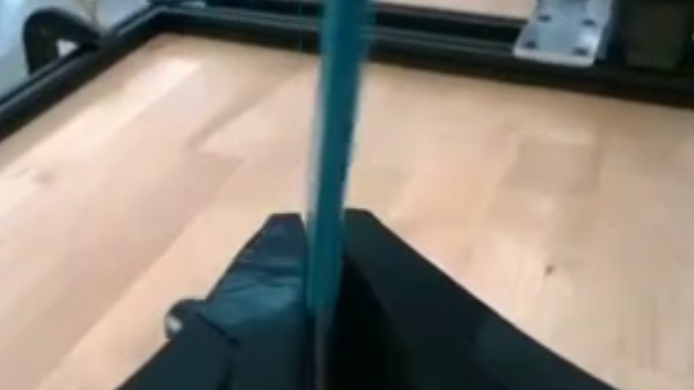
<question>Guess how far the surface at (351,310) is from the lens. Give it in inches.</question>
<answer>~3.4 inches</answer>
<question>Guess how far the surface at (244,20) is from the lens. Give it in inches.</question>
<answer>~24.2 inches</answer>
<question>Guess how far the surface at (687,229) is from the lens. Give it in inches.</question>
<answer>~16.7 inches</answer>
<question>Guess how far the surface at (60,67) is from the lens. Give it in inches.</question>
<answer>~21.6 inches</answer>
